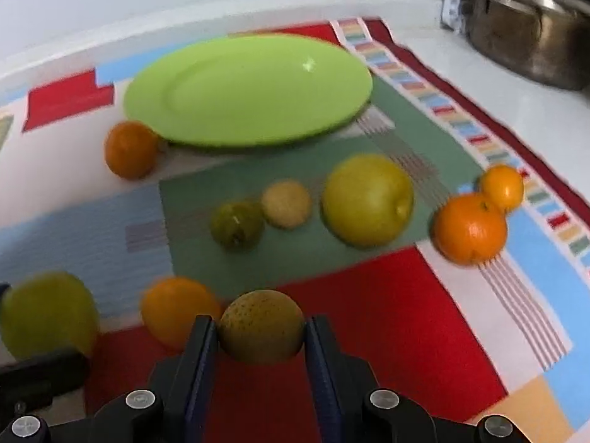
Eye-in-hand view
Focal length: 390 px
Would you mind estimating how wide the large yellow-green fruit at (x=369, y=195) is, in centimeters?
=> 4.8 centimeters
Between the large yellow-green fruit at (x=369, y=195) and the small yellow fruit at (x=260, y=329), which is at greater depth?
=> The large yellow-green fruit
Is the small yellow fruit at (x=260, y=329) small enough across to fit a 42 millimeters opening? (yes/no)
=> Yes
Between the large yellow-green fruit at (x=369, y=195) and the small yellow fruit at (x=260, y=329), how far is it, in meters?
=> 0.099 meters
